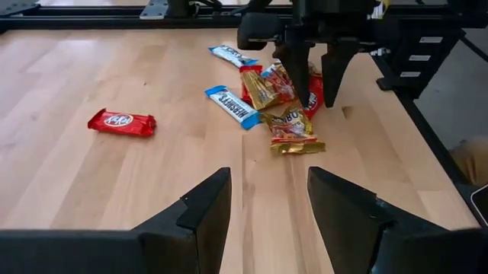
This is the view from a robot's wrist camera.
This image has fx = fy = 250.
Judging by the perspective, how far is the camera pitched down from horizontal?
Around 48 degrees.
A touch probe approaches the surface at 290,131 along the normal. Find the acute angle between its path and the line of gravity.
Around 6 degrees.
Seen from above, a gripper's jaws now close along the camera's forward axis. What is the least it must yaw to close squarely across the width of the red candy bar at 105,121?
Around 9 degrees.
